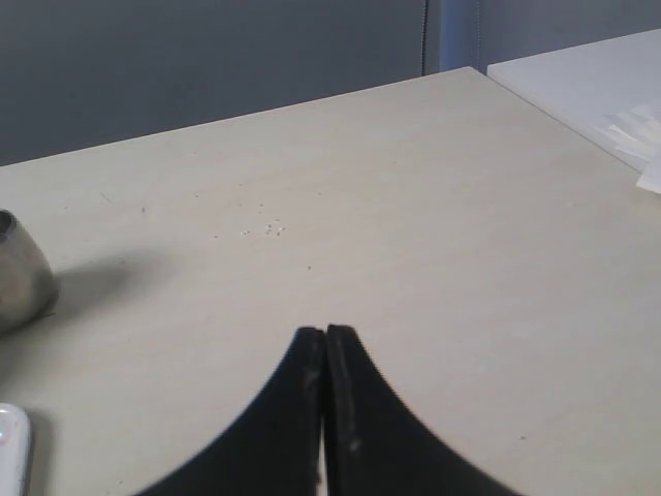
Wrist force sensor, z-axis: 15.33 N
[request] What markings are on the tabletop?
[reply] Small dark specks
[request] If I'm looking through this camera, how far away is pixel (256,244)? Use centimeters. Return JSON.
[reply] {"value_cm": 44.5}
[request] Depth reading at pixel (40,358)? Use centimeters. Return JSON.
[reply] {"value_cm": 36.9}
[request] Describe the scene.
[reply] A pale tabletop fills most of the view, with the gripper's dark, pointed jaws at the bottom. A rounded metallic container and the corner of a whitish object are partly visible at the left edge. Behind the table is a grey-blue surface, and something white lies at the right.
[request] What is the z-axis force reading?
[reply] 15.33 N
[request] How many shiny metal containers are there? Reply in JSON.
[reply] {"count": 1}
